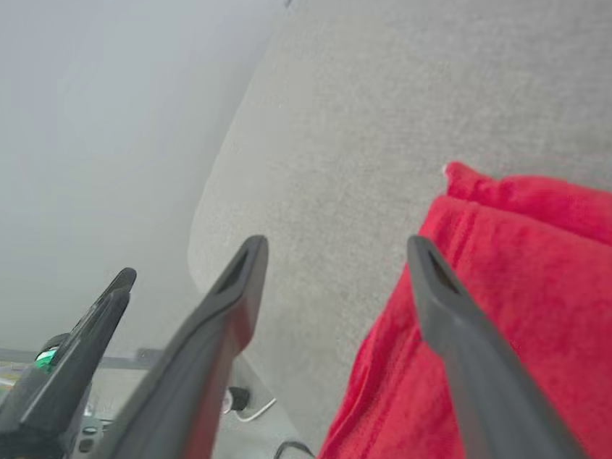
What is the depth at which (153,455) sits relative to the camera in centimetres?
5.7

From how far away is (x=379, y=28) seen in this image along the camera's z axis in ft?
0.899

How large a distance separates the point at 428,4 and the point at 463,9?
3.6cm

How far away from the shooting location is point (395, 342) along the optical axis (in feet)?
0.562

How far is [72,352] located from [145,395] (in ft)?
0.619

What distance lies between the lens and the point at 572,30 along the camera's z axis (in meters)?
0.154

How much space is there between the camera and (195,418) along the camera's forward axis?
0.211 ft

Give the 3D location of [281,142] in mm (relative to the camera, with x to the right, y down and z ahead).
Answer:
(-24, -84, 341)

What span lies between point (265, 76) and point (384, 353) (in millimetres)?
363

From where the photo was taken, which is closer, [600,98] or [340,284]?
[600,98]

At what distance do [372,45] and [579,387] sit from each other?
0.261 meters

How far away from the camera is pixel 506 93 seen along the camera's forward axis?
17.2 centimetres

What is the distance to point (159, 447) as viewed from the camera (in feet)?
0.190

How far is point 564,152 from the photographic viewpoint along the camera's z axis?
0.143 metres

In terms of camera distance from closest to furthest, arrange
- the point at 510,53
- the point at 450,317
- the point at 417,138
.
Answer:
1. the point at 450,317
2. the point at 510,53
3. the point at 417,138

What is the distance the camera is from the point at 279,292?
0.284 meters

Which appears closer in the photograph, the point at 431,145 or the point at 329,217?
the point at 431,145

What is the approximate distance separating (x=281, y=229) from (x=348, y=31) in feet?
0.612

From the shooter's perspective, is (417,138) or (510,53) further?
(417,138)

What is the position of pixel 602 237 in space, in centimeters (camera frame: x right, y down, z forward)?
(10.9, 0.3, 12.0)

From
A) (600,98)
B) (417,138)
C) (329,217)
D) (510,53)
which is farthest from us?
(329,217)

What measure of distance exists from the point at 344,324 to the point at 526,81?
0.168 metres

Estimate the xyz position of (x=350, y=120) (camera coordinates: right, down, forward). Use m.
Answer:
(0.033, -0.083, 0.267)
